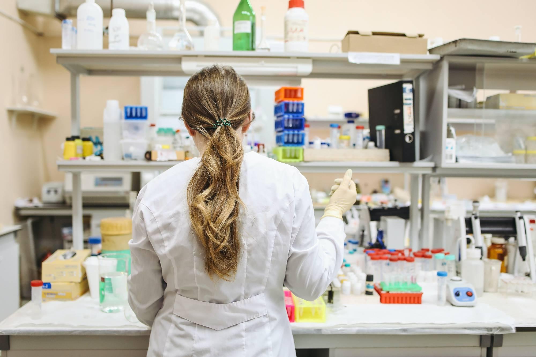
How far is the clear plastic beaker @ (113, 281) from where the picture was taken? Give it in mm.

1708 mm

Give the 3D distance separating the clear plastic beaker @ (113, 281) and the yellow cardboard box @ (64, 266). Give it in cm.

20.2 cm

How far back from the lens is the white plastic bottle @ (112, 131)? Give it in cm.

188.0 cm

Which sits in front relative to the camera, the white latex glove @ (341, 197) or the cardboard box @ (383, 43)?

the white latex glove

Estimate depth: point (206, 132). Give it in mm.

1275 mm

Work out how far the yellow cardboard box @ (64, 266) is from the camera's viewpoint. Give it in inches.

70.3 in

